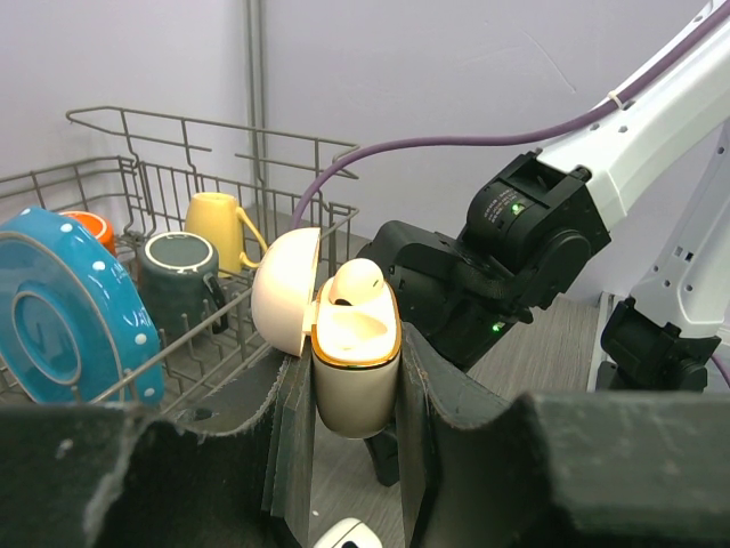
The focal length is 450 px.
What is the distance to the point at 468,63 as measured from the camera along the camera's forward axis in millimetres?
703

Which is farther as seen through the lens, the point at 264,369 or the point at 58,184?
the point at 58,184

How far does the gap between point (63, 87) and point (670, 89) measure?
0.71 m

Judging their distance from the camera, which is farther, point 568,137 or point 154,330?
point 154,330

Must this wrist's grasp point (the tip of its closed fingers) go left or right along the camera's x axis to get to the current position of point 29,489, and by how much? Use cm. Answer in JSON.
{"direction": "left", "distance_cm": 2.0}

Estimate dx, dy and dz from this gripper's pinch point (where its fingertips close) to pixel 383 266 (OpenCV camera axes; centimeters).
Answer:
(1.4, -2.4, 12.2)

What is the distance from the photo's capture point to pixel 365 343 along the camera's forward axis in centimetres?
10.7

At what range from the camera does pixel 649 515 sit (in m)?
0.03

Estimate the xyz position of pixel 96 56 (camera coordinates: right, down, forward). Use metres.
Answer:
(-0.389, -0.316, 0.637)

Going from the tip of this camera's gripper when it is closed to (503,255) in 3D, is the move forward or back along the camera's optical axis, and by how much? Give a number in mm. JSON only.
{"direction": "forward", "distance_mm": 136}

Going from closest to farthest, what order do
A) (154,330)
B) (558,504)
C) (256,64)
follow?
1. (558,504)
2. (154,330)
3. (256,64)

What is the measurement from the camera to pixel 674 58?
0.909 ft

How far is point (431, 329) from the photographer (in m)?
0.29

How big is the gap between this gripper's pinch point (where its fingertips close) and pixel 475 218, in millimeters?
188

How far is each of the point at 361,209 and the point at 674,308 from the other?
1.977ft

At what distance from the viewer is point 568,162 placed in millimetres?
282

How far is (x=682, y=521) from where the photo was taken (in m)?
0.03

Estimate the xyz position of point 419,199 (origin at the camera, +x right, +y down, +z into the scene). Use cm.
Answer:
(9.8, -14.2, 82.7)

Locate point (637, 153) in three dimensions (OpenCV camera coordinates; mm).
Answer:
(168, -76, 275)

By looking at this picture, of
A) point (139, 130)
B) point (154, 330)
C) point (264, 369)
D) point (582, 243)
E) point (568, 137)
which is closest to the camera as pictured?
point (264, 369)

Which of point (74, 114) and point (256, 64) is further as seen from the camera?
point (256, 64)

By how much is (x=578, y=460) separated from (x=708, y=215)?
1.408 feet

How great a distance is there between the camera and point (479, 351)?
314 mm

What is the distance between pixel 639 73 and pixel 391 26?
1.798 ft

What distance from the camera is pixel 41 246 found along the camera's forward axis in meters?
0.30

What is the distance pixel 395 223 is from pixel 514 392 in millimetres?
335

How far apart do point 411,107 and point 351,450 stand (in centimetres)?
57.8
